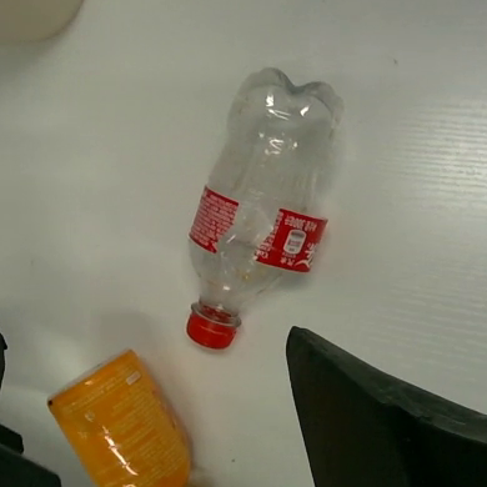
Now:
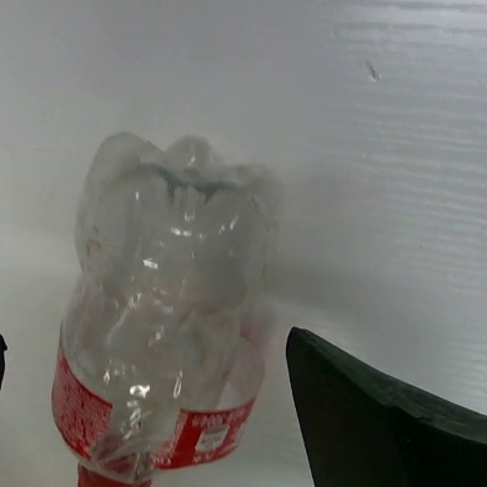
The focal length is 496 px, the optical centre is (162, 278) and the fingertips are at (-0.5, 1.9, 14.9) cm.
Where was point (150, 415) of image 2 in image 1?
[261, 211]
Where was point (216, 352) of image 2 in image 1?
[303, 174]
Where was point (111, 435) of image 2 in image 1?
[235, 228]
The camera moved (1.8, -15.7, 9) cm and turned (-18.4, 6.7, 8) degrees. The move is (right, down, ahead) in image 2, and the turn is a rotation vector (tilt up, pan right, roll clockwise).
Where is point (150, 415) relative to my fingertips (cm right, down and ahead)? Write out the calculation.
Same point in image 1: (261, 211)
Lens distortion: small
With the camera's turn undone = (261, 211) rotated by (18.4, -6.7, -8) degrees = (186, 27)
Shift in y = 27 − 415 = -388 px
Pixels from centre = 27 − 278 = -251 px
Depth = (focal length × move down − pixels from centre × move ahead) ÷ shift = (496 × (-15.7) − (-251) × 9) ÷ (-388) = (-7787.2 − (-2259)) ÷ (-388) = -5528.2 ÷ (-388) = 14.2 cm
Right of the camera = (x − centre x) × depth ÷ focal length = (150 − 162) × 14.2 ÷ 496 = -0.3 cm
Down from the camera = (y − centre y) × depth ÷ focal length = (415 − 278) × 14.2 ÷ 496 = 3.9 cm
Offset = (right, down, depth) − fingertips = (-0.3, 3.9, 14.2) − (-0.5, 1.9, 14.9) = (0.2, 2.0, -0.7) cm
Between the fingers? yes
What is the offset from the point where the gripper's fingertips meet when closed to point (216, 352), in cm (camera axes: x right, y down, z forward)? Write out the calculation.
Same point in image 1: (303, 174)
Lens distortion: small
With the camera's turn undone = (303, 174) rotated by (18.4, -6.7, -8) degrees = (227, -23)
Shift in y = -23 − 352 = -375 px
Pixels from centre = -23 − 278 = -301 px
Depth = (focal length × move down − pixels from centre × move ahead) ÷ shift = (496 × (-15.7) − (-301) × 9) ÷ (-375) = (-7787.2 − (-2709)) ÷ (-375) = -5078.2 ÷ (-375) = 13.5 cm
Right of the camera = (x − centre x) × depth ÷ focal length = (216 − 162) × 13.5 ÷ 496 = 1.5 cm
Down from the camera = (y − centre y) × depth ÷ focal length = (352 − 278) × 13.5 ÷ 496 = 2.0 cm
Offset = (right, down, depth) − fingertips = (1.5, 2.0, 13.5) − (-0.5, 1.9, 14.9) = (2.0, 0.1, -1.4) cm
Between the fingers? maybe
